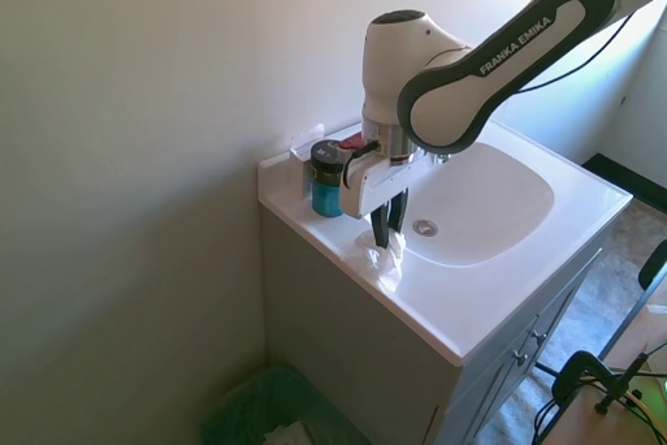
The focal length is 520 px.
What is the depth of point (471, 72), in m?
0.54
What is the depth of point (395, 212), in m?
0.82
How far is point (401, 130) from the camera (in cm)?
68.4
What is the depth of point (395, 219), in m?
0.83
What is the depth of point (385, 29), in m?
0.62
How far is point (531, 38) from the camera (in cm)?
51.2
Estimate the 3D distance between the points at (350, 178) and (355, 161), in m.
0.02
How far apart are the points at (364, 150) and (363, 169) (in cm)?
2.8
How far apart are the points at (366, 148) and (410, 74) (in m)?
0.11
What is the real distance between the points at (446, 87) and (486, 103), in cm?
4.6
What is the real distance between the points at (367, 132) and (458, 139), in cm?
17.1
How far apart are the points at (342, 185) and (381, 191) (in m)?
0.06
